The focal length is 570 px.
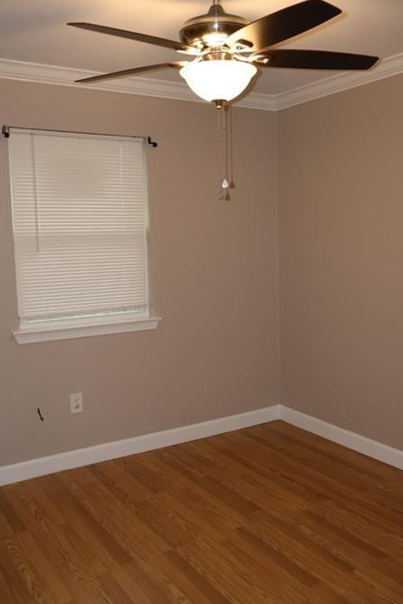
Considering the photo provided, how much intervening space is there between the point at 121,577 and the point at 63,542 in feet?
1.41

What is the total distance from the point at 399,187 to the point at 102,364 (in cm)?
215

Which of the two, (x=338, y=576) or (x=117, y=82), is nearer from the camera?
(x=338, y=576)

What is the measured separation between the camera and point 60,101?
3.42 metres

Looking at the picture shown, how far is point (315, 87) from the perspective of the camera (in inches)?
150

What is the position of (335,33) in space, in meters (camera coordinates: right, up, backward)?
(0.68, 1.35, -2.85)

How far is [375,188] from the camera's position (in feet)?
11.6

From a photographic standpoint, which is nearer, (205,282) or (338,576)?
(338,576)

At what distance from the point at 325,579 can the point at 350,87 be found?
9.29 ft

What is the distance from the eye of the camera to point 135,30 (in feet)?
8.97

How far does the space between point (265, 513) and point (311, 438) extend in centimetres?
112

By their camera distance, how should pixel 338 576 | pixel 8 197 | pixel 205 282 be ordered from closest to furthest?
pixel 338 576 < pixel 8 197 < pixel 205 282

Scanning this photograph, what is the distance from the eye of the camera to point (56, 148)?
345cm

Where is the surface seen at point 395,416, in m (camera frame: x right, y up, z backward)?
(1.20, -0.71, -3.55)

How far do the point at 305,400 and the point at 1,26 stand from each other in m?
3.09

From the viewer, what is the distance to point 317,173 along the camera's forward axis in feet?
12.9

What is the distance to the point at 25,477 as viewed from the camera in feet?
11.4

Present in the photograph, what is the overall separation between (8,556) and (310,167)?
3.01m

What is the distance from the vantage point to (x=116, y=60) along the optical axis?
3.17 meters

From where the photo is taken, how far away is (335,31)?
9.26ft

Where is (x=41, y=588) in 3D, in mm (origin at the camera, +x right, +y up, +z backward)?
(-678, -1216, -2445)

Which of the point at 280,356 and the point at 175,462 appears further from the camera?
the point at 280,356

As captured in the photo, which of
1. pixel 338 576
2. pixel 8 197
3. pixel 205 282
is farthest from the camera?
pixel 205 282
